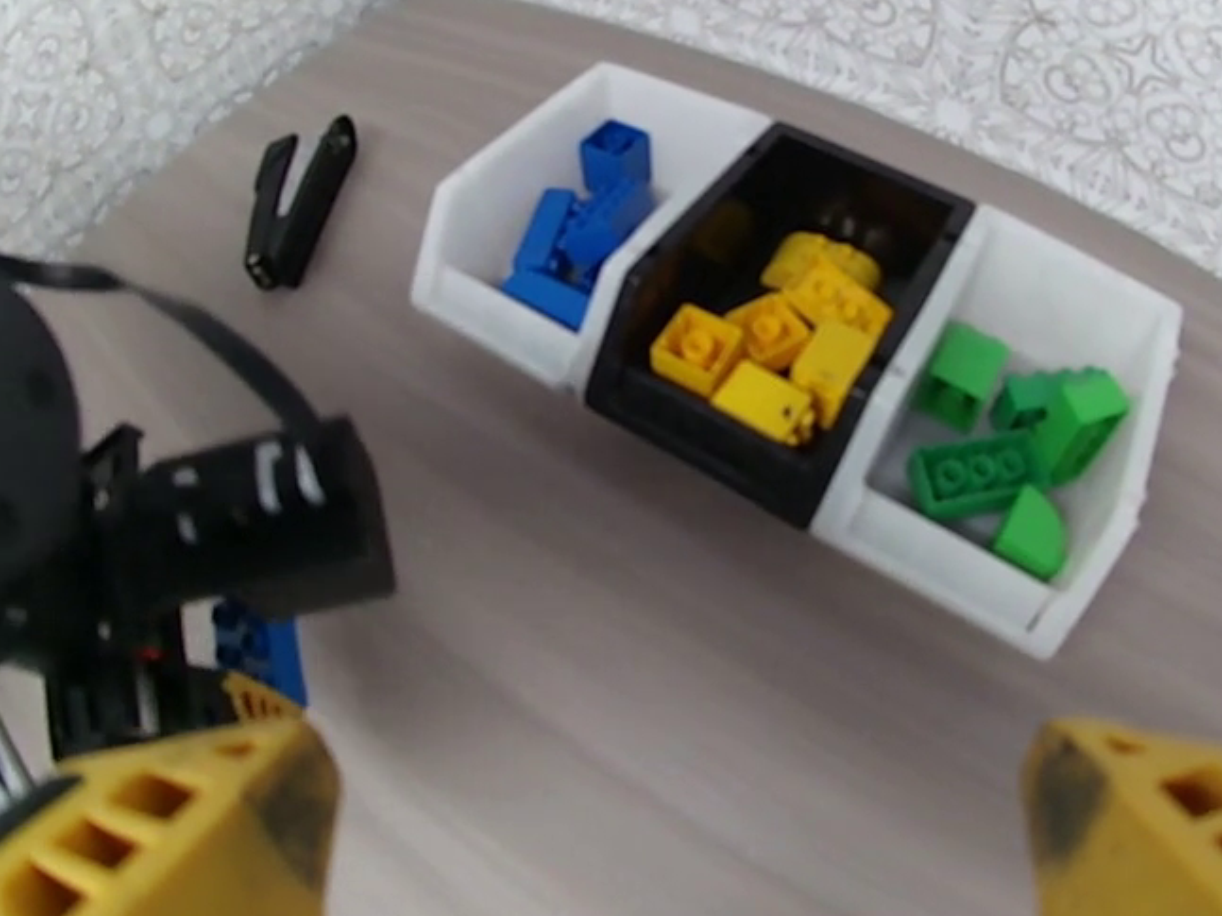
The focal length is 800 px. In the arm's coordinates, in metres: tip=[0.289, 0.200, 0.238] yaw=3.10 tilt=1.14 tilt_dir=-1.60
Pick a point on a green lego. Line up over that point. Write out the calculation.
Green lego: pixel (966, 363)
Spot straight below the gripper: (713, 863)
Offset right in the image ≈ 0.129 m
Offset up in the image ≈ 0.221 m
Image right, in the arm's axes = (cos(yaw), sin(yaw)) = (cos(3.10), sin(3.10)) = (-0.999, 0.042)
Image up, in the arm's axes = (-sin(yaw), cos(yaw)) = (-0.042, -0.999)
Move = offset right · image right + offset up · image up = 0.129 · (-0.999, 0.042) + 0.221 · (-0.042, -0.999) = (-0.138, -0.215) m
Target = tip + move = (0.289, 0.200) + (-0.138, -0.215) = (0.151, -0.015) m
Distance to move = √((-0.138)² + (-0.215)²) = 0.255 m
Lined up before the move (within 0.02 m)? 0.255 ≥ 0.02, so no
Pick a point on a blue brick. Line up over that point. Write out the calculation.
Blue brick: pixel (612, 152)
Spot straight below the gripper: (713, 863)
Offset right in the image ≈ -0.052 m
Offset up in the image ≈ 0.380 m
Image right, in the arm's axes = (cos(yaw), sin(yaw)) = (cos(3.10), sin(3.10)) = (-0.999, 0.042)
Image up, in the arm's axes = (-sin(yaw), cos(yaw)) = (-0.042, -0.999)
Move = offset right · image right + offset up · image up = -0.052 · (-0.999, 0.042) + 0.380 · (-0.042, -0.999) = (0.036, -0.382) m
Target = tip + move = (0.289, 0.200) + (0.036, -0.382) = (0.325, -0.182) m
Distance to move = √(0.036² + (-0.382)²) = 0.384 m
Lined up before the move (within 0.02 m)? 0.384 ≥ 0.02, so no
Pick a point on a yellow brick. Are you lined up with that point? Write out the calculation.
Yellow brick: pixel (754, 395)
Spot straight below the gripper: (713, 863)
Offset right in the image ≈ 0.023 m
Offset up in the image ≈ 0.203 m
Image right, in the arm's axes = (cos(yaw), sin(yaw)) = (cos(3.10), sin(3.10)) = (-0.999, 0.042)
Image up, in the arm's axes = (-sin(yaw), cos(yaw)) = (-0.042, -0.999)
Move = offset right · image right + offset up · image up = 0.023 · (-0.999, 0.042) + 0.203 · (-0.042, -0.999) = (-0.032, -0.202) m
Target = tip + move = (0.289, 0.200) + (-0.032, -0.202) = (0.257, -0.002) m
Distance to move = √((-0.032)² + (-0.202)²) = 0.205 m
Lined up (within 0.02 m)? 0.205 ≥ 0.02, so no
